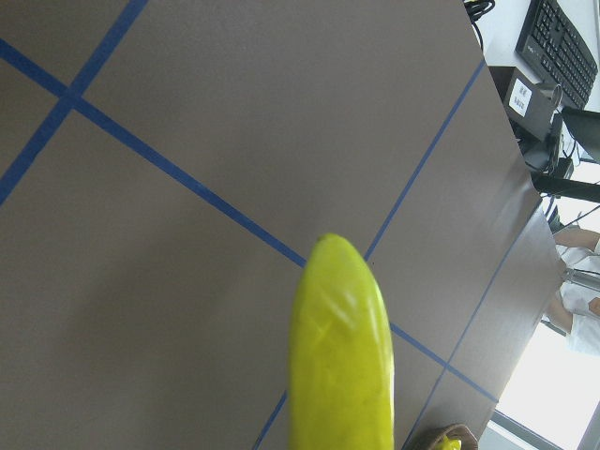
Operator: Tell me which of the spot at pixel column 54, row 24 and the spot at pixel column 228, row 91 sits nearer to the lens.
Robot: spot at pixel column 54, row 24
Operator: Can you tell me whether the spot at pixel column 3, row 48 or the spot at pixel column 153, row 23 is closer to the camera?
Robot: spot at pixel column 3, row 48
Operator: Estimate the distance from the camera to the spot at pixel column 48, row 260. Use inches. Digits only.
Robot: 13.1
Operator: How far off is the spot at pixel column 45, row 199 from whoever took this picture? Use inches. Digits only.
Robot: 12.6
